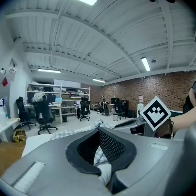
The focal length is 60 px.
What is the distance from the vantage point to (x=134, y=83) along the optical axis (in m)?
3.363

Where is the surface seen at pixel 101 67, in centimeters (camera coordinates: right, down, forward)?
(22.0, -168.3, 299.6)

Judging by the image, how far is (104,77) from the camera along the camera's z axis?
4.556 meters

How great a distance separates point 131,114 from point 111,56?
10.702 ft

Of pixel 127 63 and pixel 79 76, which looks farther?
pixel 79 76

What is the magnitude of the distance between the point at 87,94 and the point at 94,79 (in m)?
1.120

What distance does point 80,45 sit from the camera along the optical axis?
153.1cm

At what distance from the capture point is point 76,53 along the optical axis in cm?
193.0

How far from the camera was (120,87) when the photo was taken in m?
4.114

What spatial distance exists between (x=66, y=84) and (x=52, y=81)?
4.367 ft

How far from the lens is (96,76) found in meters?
4.339

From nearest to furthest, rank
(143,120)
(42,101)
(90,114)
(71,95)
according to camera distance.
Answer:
(143,120) < (42,101) < (71,95) < (90,114)

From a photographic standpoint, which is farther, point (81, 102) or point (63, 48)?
point (81, 102)

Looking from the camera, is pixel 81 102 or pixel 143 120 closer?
pixel 143 120

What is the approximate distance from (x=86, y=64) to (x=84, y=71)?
102.1cm

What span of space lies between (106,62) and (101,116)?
3048 millimetres

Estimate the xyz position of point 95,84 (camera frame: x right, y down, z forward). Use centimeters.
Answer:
(-23.8, -121.6, 514.0)

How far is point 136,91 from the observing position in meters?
3.251

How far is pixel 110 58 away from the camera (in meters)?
2.266

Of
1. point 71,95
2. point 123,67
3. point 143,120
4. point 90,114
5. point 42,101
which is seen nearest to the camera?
point 143,120

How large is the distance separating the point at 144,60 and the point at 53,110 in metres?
3.606

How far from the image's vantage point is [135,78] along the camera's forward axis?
3.257 meters

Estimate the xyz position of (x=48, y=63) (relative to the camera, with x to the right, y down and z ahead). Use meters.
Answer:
(-2.523, -1.784, 2.210)
